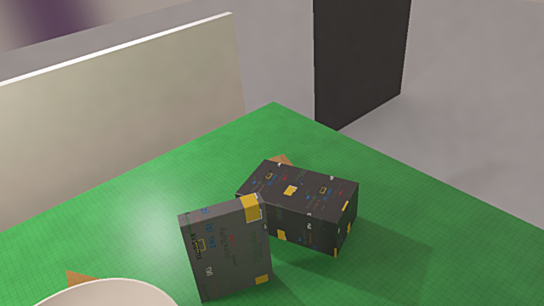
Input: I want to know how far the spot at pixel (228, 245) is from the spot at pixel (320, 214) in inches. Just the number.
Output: 5.9
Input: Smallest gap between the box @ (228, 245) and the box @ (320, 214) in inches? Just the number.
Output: 2.3
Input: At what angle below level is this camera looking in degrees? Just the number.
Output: 35
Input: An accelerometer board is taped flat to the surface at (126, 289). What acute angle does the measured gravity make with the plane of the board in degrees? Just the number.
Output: 30
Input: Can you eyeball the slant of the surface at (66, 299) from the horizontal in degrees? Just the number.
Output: 61
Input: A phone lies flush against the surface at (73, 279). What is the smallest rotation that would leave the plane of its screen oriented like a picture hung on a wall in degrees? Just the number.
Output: 19
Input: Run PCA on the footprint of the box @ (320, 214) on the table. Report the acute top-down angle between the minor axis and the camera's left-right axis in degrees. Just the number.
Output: 59
